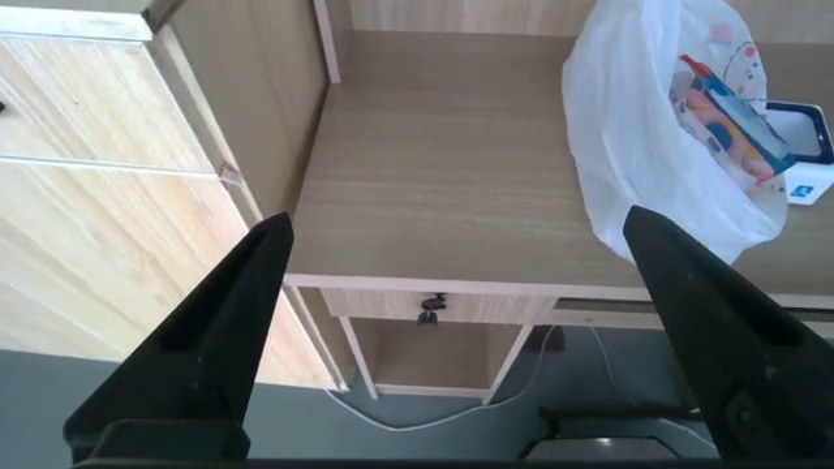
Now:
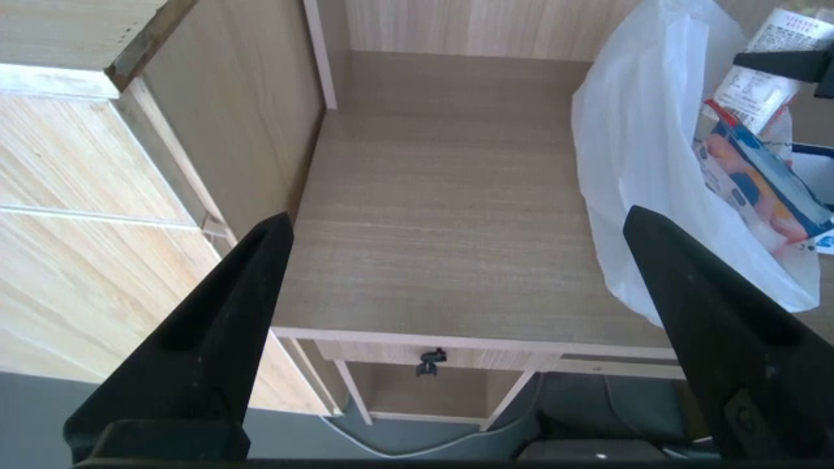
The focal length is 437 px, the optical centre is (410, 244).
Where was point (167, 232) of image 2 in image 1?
[188, 181]
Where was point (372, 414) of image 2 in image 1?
[377, 388]
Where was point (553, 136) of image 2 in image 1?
[544, 104]
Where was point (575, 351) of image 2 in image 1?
[569, 294]
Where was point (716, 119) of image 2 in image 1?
[691, 74]
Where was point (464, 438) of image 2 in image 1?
[468, 411]
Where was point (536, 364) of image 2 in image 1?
[532, 313]
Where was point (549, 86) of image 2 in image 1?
[541, 60]
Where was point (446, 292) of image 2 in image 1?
[445, 242]
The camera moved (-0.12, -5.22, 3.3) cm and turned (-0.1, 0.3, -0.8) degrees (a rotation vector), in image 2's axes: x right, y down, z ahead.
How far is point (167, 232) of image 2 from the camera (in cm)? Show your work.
In image 1: (188, 181)
Lens distortion: small
With the camera's turn undone = (188, 181) rotated by (0.1, -0.3, 0.8) degrees = (186, 177)
Shift in y = 177 - 232 = -55 px
Pixels from centre = 177 - 244 = -67 px
Depth = (focal length * move down - pixels from centre * move ahead) / shift = (437 * (-5.22) - (-67) * 3.3) / (-55) = (-2281.14 - (-221.1)) / (-55) = -2060.04 / (-55) = 37.5 cm
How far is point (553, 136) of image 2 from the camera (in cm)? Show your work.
In image 1: (544, 104)
Lens distortion: small
With the camera's turn undone = (544, 104) rotated by (0.1, -0.3, 0.8) degrees = (544, 105)
Shift in y = 105 - 136 = -31 px
Pixels from centre = 105 - 244 = -139 px
Depth = (focal length * move down - pixels from centre * move ahead) / shift = (437 * (-5.22) - (-139) * 3.3) / (-31) = (-2281.14 - (-458.7)) / (-31) = -1822.44 / (-31) = 58.8 cm
